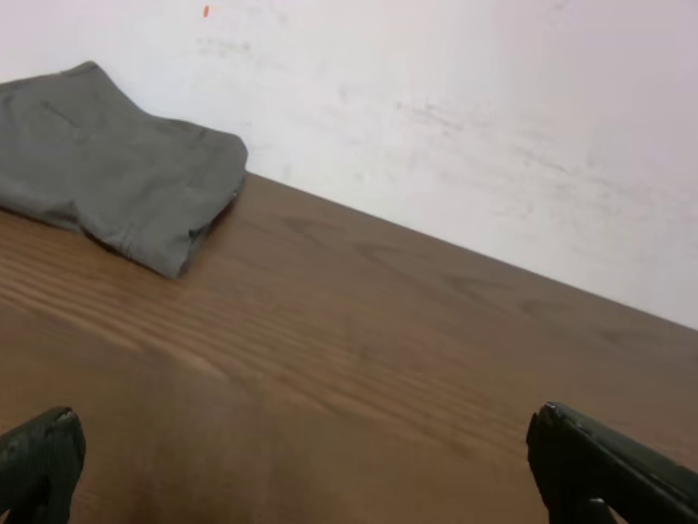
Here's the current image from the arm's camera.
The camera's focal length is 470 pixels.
Question: Is the spot at (x=511, y=309) farther from the camera than the spot at (x=169, y=207)? Yes or no?
Answer: yes

Question: What distance separates the white wall at (x=493, y=133) from the camera? In centimeters, please.
Answer: 56.6 cm

Question: Find which of the spot at (x=85, y=86) and the spot at (x=310, y=355) lies farther from the camera.
Answer: the spot at (x=85, y=86)

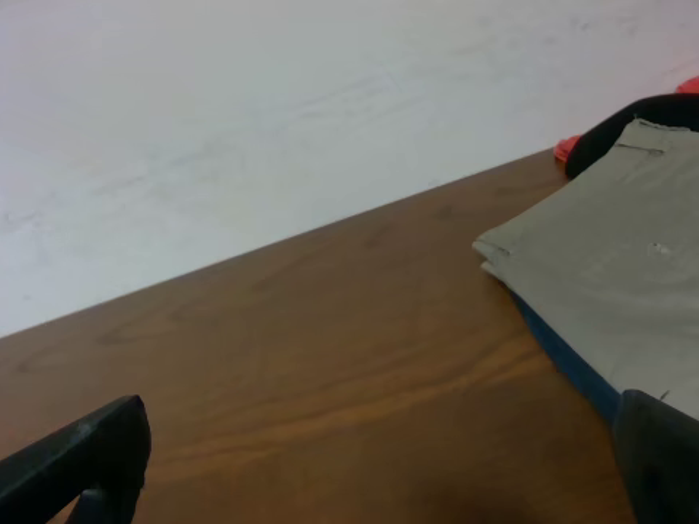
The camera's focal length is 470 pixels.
Question: Is the blue garment at (x=564, y=357) farther from the camera than the spot at (x=229, y=341)? Yes or no?
Answer: no

Question: What distance separates the spot at (x=223, y=156) from the camera? In centimeters, please.
Answer: 57.4 cm

Question: Find which of the spot at (x=120, y=287) and the spot at (x=689, y=172) lies farther from the camera.
Answer: the spot at (x=120, y=287)

